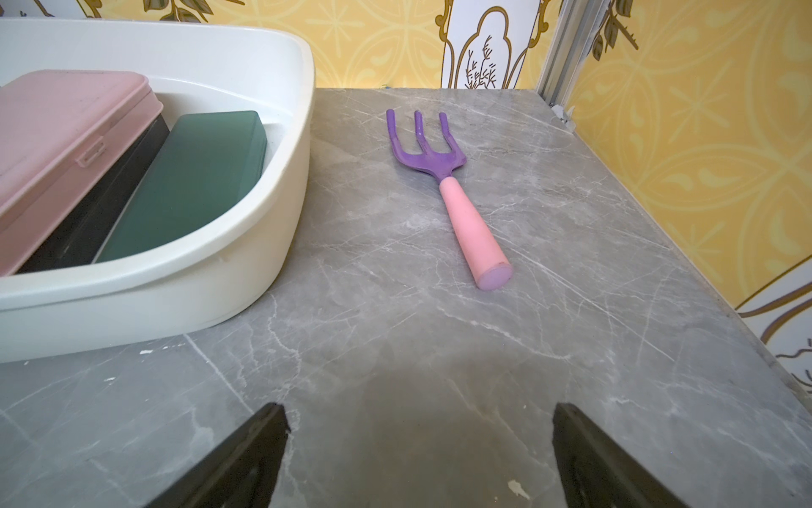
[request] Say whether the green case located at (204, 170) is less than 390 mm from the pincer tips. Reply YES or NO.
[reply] YES.
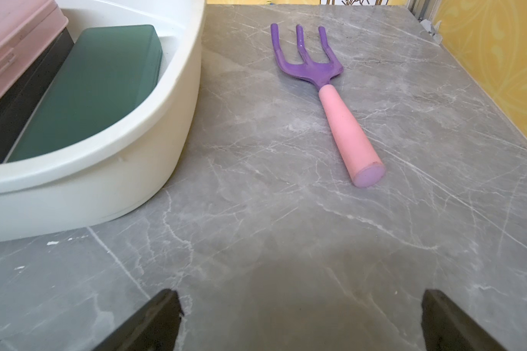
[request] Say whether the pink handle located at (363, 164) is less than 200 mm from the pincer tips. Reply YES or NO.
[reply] YES.
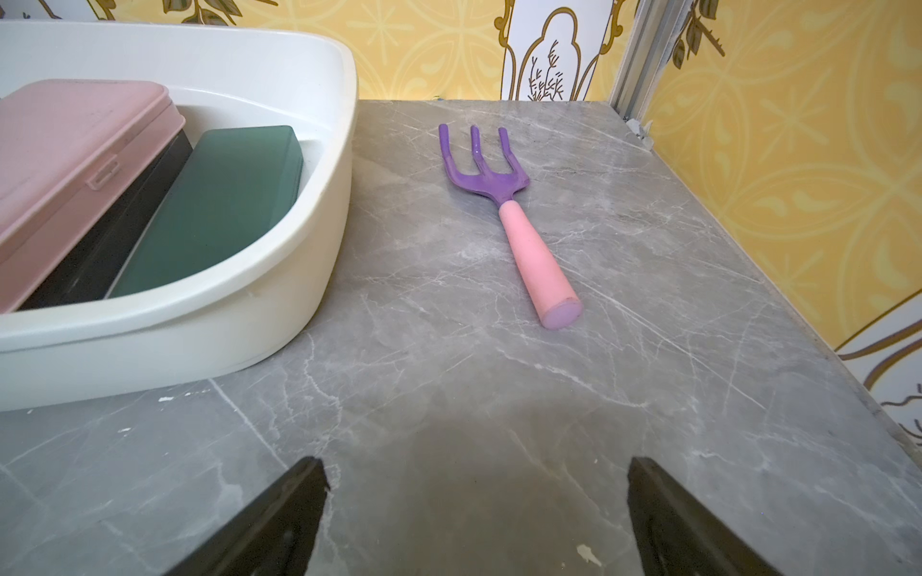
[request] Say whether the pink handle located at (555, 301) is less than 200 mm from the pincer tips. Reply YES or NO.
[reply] YES.
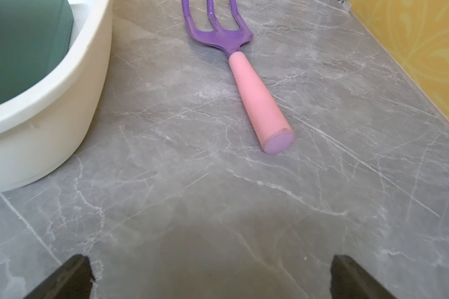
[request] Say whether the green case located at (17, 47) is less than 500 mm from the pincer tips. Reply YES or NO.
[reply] YES.
